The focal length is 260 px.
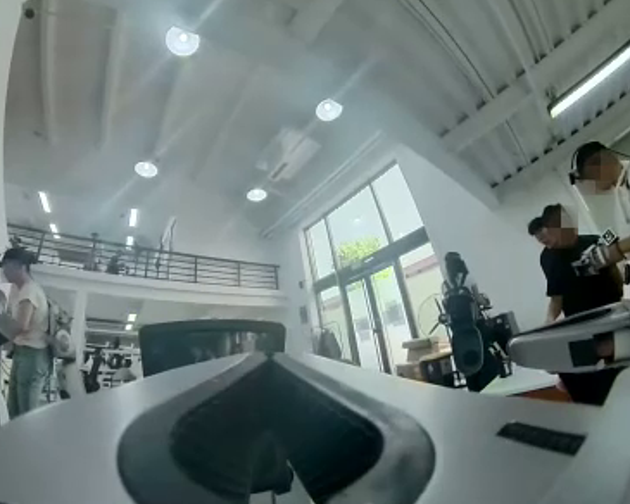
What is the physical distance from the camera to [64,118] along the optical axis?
12.298 ft

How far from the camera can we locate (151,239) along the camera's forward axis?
576.5cm

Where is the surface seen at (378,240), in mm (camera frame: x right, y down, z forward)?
(1452, -243, 5918)

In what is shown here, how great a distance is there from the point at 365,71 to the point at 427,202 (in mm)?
3577

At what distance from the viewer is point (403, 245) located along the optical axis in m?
5.41

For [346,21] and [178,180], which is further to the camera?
[178,180]

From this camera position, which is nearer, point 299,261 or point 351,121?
point 351,121

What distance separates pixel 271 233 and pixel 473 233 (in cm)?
561.1

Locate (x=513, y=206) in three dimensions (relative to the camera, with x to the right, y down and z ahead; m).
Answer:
(3.136, -0.643, 3.644)

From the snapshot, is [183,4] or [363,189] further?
[363,189]

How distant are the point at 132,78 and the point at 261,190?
13.359 feet

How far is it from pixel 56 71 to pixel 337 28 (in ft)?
18.83

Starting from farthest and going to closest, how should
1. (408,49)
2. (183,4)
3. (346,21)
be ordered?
(408,49)
(346,21)
(183,4)

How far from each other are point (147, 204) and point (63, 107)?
3094mm

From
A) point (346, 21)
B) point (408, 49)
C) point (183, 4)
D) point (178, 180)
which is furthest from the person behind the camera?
point (178, 180)

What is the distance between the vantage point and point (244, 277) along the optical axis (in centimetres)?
710.9

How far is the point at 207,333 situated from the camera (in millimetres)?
759

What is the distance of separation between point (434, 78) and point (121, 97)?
563.6cm

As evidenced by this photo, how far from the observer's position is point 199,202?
6.63 m

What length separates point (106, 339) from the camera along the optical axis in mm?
4952

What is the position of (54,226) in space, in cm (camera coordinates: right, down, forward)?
(-586.2, -43.1, 416.7)

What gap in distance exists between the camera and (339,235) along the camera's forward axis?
6.91m

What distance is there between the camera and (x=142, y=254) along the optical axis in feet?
17.87
